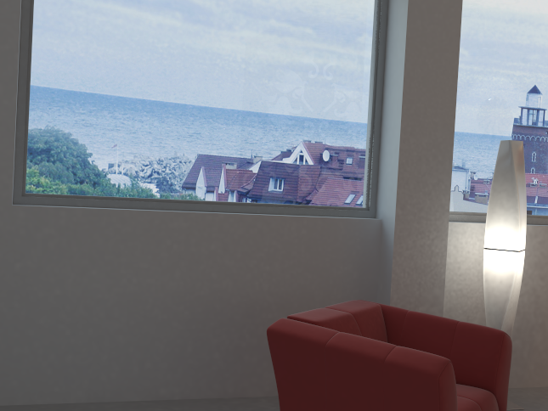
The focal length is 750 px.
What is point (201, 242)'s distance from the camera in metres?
4.80

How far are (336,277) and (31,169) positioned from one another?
6.85 ft

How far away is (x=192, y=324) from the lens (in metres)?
4.81

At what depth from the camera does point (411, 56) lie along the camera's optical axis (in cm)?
494

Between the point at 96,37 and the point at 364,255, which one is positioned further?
the point at 364,255

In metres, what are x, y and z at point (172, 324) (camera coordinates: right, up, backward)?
(-0.64, -0.76, -4.78)

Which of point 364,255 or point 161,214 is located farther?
point 364,255

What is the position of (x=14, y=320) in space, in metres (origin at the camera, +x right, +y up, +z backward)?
(-1.55, -0.69, -4.50)

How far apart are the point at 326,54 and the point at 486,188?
1.56m

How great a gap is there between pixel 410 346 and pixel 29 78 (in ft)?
9.07

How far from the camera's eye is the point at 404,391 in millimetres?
3387

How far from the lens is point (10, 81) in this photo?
14.5ft

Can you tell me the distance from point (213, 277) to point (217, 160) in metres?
0.77

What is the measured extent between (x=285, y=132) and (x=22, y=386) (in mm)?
2300

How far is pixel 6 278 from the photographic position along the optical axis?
4.47 m

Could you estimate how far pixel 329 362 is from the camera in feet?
11.8

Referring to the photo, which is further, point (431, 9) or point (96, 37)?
point (431, 9)

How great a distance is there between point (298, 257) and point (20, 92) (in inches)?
80.0

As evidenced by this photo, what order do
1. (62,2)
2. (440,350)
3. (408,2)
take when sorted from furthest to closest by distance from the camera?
(408,2), (62,2), (440,350)

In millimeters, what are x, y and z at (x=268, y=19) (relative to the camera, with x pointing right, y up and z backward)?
(-39, 1230, -4983)

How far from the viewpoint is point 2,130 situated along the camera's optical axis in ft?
14.5

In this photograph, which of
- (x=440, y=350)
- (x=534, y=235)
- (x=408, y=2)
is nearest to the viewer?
(x=440, y=350)

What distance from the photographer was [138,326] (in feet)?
15.5
